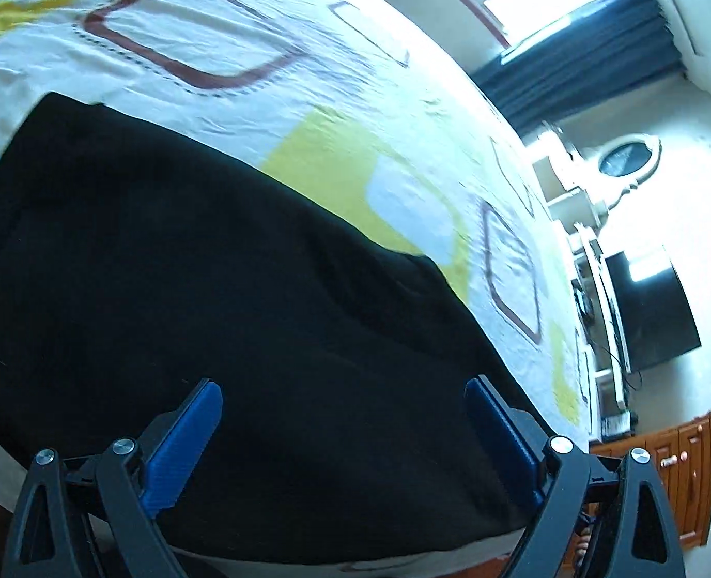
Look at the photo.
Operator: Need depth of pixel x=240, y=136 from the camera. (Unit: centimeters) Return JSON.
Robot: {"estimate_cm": 20.8}
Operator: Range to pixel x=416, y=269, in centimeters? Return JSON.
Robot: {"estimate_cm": 25.5}
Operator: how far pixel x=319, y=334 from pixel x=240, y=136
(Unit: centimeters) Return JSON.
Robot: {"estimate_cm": 15.6}
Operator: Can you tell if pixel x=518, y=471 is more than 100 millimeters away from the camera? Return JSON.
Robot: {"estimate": false}
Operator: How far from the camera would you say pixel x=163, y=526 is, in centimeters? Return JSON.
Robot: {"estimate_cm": 9.2}
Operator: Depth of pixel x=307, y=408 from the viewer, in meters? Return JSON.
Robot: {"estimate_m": 0.156}
